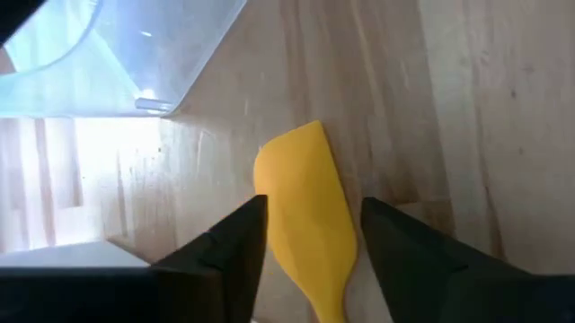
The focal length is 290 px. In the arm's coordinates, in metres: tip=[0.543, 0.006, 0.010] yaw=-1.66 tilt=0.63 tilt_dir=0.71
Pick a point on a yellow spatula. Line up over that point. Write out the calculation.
Yellow spatula: at (305, 215)
Where the gripper would land: (316, 215)
Error right in the picture ~ 0.001 m
Error up in the picture ~ 0.001 m
Picture right, in the arm's axes = (cos(yaw), sin(yaw)) = (cos(-1.66), sin(-1.66)) = (-0.089, -0.996)
Picture up, in the arm's axes = (-sin(yaw), cos(yaw)) = (0.996, -0.089)
Move = error right * picture right + error up * picture up = 0.001 * (-0.089, -0.996) + 0.001 * (0.996, -0.089) = (0.001, -0.001) m
New position = tip + move = (0.543, 0.006) + (0.001, -0.001) = (0.544, 0.005) m
Length of the move = sqrt(0.001**2 + (-0.001)**2) = 0.001 m
Lined up before moving (within 0.02 m)? 0.001 < 0.02, so yes
